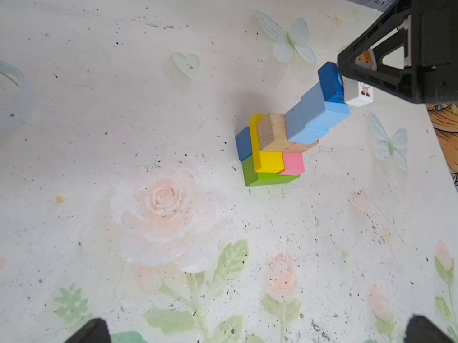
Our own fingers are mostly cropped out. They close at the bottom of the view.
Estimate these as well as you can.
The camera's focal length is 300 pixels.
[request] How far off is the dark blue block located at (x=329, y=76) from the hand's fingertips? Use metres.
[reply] about 0.213 m
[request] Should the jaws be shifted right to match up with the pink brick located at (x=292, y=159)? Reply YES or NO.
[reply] YES
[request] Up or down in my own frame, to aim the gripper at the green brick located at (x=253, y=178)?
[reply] down
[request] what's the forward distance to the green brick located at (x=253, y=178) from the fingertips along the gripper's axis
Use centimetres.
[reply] about 23.6 cm
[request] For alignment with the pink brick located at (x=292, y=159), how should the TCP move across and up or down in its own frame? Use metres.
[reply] right by 0.041 m and down by 0.063 m
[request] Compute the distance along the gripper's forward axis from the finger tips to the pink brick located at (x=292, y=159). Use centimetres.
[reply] about 24.9 cm
